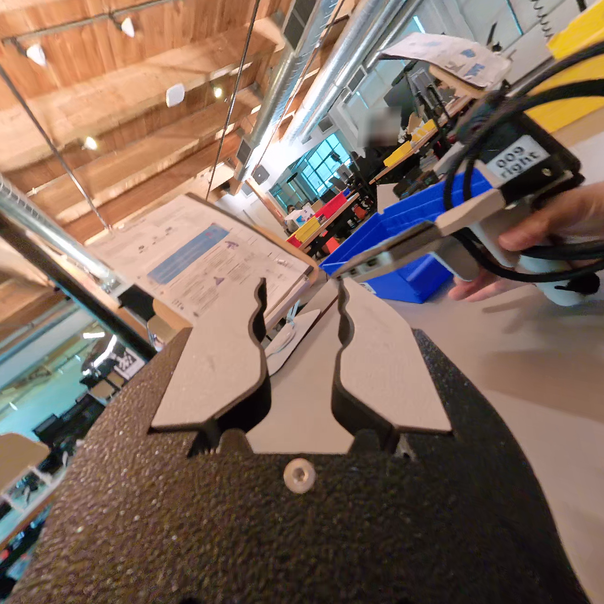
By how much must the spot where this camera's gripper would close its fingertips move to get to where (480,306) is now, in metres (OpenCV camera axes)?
(0.213, 0.016, 0.160)

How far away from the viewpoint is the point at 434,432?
0.060 meters

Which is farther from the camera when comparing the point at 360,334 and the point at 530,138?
the point at 530,138

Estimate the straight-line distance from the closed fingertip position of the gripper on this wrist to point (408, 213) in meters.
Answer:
0.504

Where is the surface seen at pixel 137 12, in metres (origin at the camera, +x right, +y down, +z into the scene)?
(-1.622, -2.846, 2.491)

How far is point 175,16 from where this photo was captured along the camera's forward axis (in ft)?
9.159

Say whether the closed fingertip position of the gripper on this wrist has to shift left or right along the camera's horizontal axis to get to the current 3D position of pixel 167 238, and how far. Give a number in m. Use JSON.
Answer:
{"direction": "left", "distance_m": 0.329}

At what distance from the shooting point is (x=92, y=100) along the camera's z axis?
2.683 meters

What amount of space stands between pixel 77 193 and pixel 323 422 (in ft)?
16.202

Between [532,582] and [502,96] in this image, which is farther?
[502,96]

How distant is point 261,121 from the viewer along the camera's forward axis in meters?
4.667

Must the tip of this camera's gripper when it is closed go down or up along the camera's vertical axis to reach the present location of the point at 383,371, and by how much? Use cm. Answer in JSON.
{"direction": "down", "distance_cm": 3.2}

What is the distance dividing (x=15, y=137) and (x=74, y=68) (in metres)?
0.889

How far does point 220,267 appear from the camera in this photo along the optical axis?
1.937 ft

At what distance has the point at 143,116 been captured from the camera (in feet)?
11.911

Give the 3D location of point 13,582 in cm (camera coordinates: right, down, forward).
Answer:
(-163.5, 158.6, 143.5)

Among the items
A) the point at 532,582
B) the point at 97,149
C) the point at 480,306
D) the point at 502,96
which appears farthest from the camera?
the point at 97,149

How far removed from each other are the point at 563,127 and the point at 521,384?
67.2 centimetres

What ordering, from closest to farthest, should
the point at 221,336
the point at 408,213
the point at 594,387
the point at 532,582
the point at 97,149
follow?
the point at 532,582, the point at 221,336, the point at 594,387, the point at 408,213, the point at 97,149

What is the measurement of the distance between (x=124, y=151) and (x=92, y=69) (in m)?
1.345

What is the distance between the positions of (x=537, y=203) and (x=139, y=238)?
0.714 metres

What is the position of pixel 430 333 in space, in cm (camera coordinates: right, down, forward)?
(16.5, 4.0, 32.4)

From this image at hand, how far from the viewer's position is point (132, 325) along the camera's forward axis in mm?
4740

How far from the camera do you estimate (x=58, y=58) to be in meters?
2.340

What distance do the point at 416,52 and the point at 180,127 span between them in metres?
4.551

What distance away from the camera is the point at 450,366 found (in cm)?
7.7

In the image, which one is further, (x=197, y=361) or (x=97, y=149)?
(x=97, y=149)
